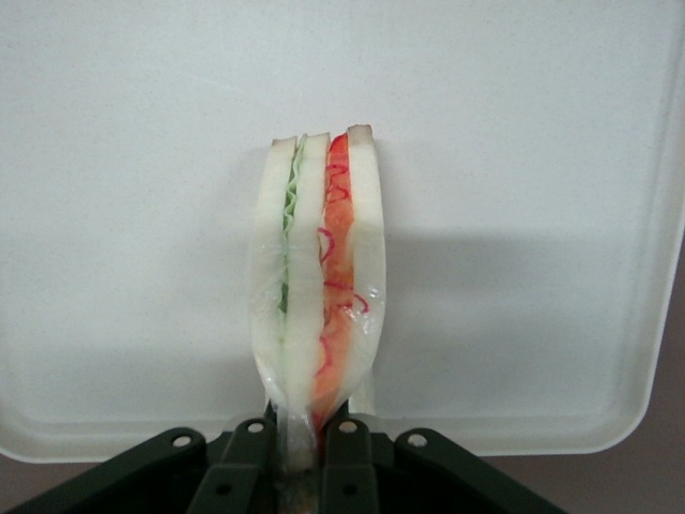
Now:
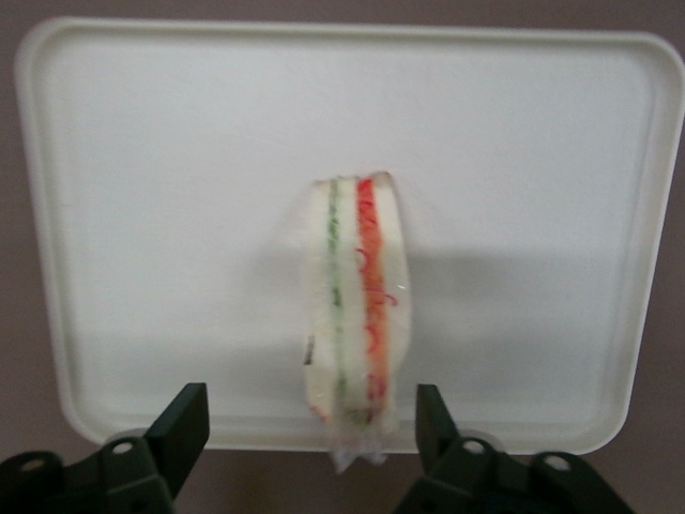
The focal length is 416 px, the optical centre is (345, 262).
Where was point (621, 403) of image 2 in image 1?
[637, 406]
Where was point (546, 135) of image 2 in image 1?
[560, 84]
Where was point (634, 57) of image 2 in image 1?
out of view
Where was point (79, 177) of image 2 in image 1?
out of view
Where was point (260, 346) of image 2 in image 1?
[209, 347]
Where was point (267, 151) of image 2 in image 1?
[212, 99]
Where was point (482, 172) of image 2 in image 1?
[482, 130]
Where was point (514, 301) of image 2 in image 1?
[518, 289]
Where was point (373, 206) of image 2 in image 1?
[346, 170]
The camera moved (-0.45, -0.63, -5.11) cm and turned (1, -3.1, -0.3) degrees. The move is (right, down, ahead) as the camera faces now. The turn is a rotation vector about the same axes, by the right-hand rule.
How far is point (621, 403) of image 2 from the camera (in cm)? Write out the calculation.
In image 1: (637, 406)
Lens distortion: small
Without the rotation = (637, 406) rotated by (-1, 3.1, 0.3) degrees = (673, 422)
Parallax in x = 673 - 621 = 52 px
Pixels from centre = 673 - 345 = 328 px
Depth = (focal length * move right - pixels from centre * move ahead) / parallax = (416 * (-0.45) - 328 * (-5.11)) / 52 = (-187.2 - (-1676.08)) / 52 = 1488.88 / 52 = 28.6 cm
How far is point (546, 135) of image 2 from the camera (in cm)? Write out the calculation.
In image 1: (560, 84)
Lens distortion: small
Without the rotation = (560, 84) rotated by (-1, 3.1, 0.3) degrees = (589, 89)
Parallax in y = 89 - 135 = -46 px
Pixels from centre = 89 - 262 = -173 px
Depth = (focal length * move down - pixels from centre * move ahead) / parallax = (416 * (-0.63) - (-173) * (-5.11)) / (-46) = (-262.08 - 884.03) / (-46) = -1146.11 / (-46) = 24.9 cm
